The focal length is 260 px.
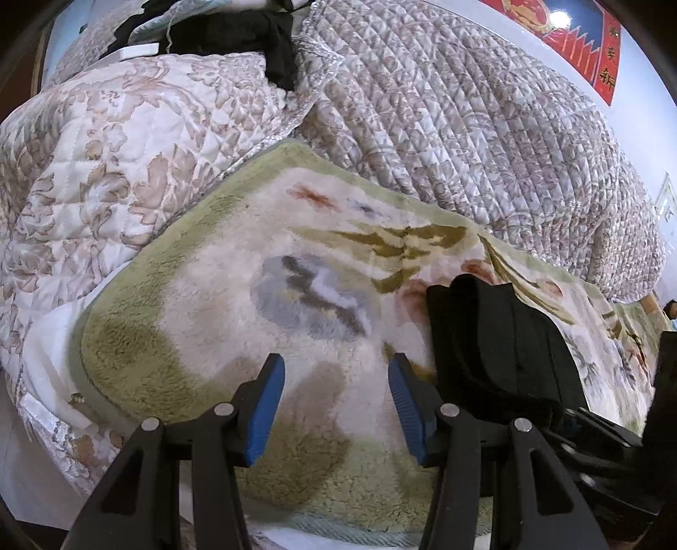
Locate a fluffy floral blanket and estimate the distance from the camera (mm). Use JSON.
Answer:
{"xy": [237, 296], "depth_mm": 169}

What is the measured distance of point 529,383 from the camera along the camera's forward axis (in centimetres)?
13.6

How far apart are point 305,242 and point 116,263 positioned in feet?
0.56

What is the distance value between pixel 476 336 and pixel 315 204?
0.735ft

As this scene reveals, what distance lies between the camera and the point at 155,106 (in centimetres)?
14.0

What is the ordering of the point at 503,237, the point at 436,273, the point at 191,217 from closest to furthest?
1. the point at 191,217
2. the point at 436,273
3. the point at 503,237

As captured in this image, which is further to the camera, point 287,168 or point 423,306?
point 287,168

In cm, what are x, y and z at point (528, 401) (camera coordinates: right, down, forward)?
(12.6, 7.2, 12.4)

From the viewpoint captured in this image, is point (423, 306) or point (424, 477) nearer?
point (424, 477)

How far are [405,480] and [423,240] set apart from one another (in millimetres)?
294

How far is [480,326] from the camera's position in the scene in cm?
17.0

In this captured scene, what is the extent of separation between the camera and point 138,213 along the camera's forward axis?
0.531 ft

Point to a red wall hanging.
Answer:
[583,38]

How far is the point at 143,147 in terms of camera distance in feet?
0.47

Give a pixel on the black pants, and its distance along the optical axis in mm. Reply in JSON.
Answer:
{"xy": [499, 338], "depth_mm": 163}

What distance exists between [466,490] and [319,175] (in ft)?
1.32

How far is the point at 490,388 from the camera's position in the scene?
0.444 feet

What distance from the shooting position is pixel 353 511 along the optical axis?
9.8cm

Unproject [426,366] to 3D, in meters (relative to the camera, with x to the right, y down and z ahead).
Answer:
(0.071, 0.058, 0.187)

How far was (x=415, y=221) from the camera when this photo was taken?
0.38 meters
